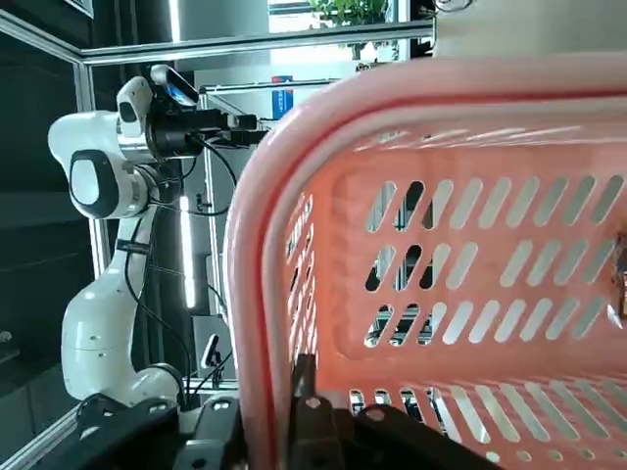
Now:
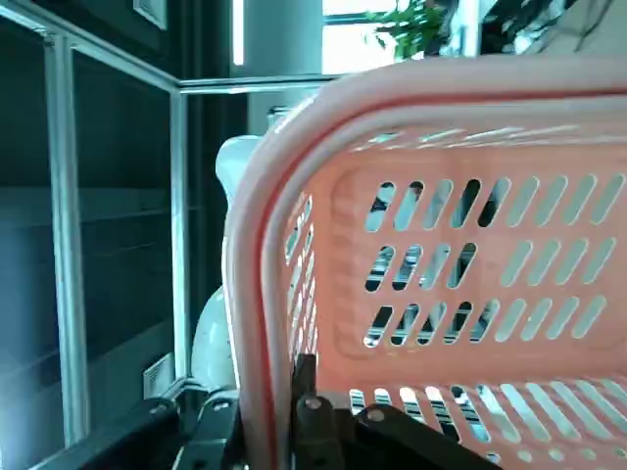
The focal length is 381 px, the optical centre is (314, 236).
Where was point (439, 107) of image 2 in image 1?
moved
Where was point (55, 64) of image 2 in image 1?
out of view
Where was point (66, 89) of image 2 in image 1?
out of view
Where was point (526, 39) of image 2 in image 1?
out of view
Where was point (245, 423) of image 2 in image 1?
on the gripper
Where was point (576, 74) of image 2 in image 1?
moved
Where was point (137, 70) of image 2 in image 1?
[17, 31]
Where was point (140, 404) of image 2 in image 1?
on the gripper
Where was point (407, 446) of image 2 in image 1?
on the gripper
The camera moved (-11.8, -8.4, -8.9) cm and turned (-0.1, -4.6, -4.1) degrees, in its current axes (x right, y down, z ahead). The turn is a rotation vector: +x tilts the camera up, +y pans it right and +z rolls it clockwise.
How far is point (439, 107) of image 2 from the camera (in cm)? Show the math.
Match in image 1: it moved, so can't triangulate
Depth by eye ≈ 8.9 cm
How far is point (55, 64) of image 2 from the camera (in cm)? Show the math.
Match in image 1: out of view, so can't triangulate
Depth by eye ≈ 86.0 cm
